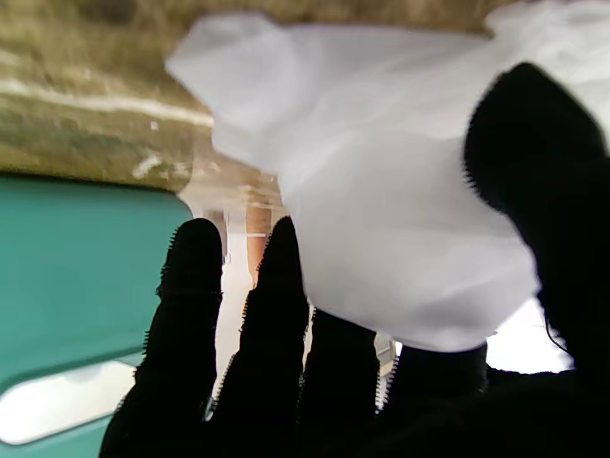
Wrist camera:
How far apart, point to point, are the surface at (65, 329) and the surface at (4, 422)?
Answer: about 4.1 cm
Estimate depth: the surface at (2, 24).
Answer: about 7.5 cm
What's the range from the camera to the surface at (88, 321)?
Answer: about 18.0 cm
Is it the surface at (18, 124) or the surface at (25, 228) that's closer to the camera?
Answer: the surface at (18, 124)
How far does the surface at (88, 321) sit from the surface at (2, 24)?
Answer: about 14.4 cm
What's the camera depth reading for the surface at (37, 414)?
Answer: about 15.9 cm
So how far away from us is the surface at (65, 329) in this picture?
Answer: about 17.2 cm
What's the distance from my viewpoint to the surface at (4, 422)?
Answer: about 15.2 cm
